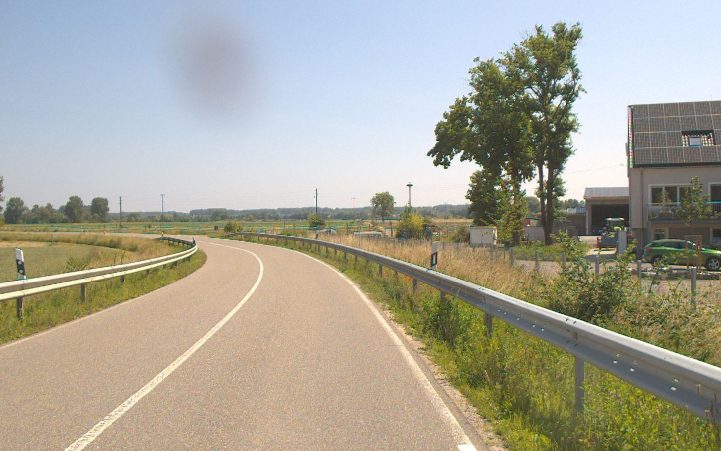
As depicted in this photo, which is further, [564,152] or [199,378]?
[564,152]

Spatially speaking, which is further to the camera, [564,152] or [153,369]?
[564,152]

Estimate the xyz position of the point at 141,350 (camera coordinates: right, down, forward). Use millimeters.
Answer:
(-3015, 1642, 11029)

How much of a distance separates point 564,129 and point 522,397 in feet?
200

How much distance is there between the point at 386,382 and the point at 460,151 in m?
71.2

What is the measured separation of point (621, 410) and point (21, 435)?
15.2ft

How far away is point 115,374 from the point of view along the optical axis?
914 cm

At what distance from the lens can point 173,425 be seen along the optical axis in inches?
260

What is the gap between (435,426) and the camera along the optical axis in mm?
6359

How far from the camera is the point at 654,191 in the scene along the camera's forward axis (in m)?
52.8

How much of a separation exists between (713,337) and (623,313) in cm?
122

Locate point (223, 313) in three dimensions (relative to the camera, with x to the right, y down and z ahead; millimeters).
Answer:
(-2735, 1686, 15982)

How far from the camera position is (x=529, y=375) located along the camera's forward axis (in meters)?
8.32

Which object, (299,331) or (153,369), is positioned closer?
(153,369)

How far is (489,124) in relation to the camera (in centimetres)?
6457

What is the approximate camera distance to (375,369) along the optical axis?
9100 millimetres

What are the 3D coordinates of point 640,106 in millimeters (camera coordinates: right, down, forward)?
(20506, -8295, 58546)

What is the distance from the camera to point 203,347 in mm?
11272

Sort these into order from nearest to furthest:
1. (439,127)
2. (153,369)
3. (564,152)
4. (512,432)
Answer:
(512,432)
(153,369)
(564,152)
(439,127)

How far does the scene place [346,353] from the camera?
1037cm

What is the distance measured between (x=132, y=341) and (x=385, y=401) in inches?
238

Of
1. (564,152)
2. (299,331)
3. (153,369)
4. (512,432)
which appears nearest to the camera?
(512,432)

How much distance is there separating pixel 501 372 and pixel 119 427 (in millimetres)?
3846
